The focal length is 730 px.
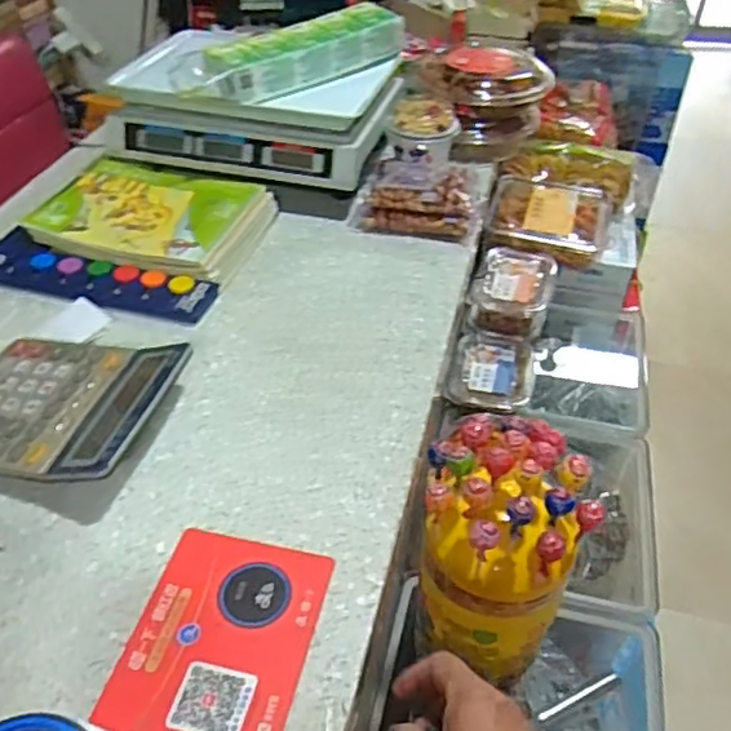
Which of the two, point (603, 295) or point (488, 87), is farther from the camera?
point (603, 295)

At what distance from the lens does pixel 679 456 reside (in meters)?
1.781

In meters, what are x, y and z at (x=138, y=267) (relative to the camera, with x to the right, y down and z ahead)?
(-0.253, -0.109, 0.811)

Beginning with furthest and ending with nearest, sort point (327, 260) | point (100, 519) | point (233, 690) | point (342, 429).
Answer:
point (327, 260) → point (342, 429) → point (100, 519) → point (233, 690)

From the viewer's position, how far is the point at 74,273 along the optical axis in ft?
2.646

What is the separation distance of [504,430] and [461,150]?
53.9 centimetres

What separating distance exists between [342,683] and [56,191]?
74.9 centimetres

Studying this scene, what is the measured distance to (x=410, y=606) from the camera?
854mm

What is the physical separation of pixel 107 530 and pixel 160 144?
56.1 cm

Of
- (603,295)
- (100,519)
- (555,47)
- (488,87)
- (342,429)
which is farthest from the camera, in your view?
(555,47)

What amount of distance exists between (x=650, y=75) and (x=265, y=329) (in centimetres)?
151.8

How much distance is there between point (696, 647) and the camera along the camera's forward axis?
1.436 metres

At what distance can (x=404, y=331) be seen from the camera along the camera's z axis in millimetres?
753

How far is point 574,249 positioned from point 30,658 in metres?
1.037

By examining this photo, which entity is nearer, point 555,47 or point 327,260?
point 327,260

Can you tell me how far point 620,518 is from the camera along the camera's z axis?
1042 mm

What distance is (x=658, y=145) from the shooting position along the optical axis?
206.5 cm

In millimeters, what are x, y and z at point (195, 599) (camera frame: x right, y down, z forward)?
(-121, 167, 518)

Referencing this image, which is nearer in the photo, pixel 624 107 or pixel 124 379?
pixel 124 379

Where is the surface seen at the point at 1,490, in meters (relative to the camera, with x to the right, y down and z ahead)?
(-0.296, 0.101, 0.593)

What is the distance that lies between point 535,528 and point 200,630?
0.945ft

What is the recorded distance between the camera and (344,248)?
34.38 inches

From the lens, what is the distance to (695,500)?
5.724ft
